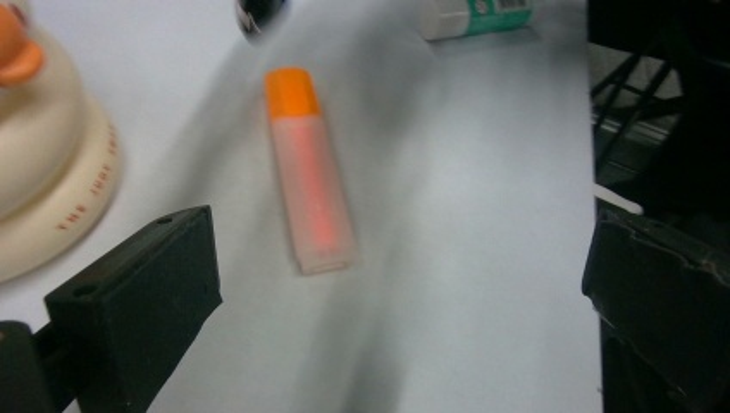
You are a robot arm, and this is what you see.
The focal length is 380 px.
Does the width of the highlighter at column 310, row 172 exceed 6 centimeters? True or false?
False
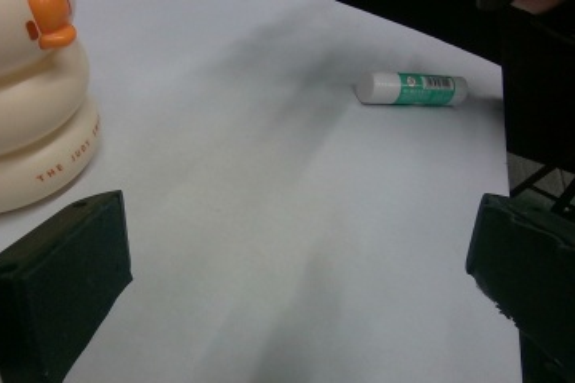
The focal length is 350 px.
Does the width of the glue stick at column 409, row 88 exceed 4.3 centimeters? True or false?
False
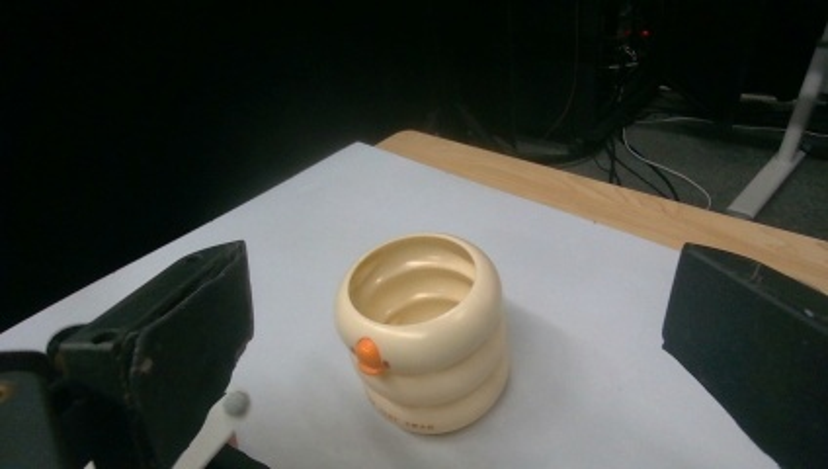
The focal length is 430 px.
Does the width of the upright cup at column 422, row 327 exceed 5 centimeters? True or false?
True
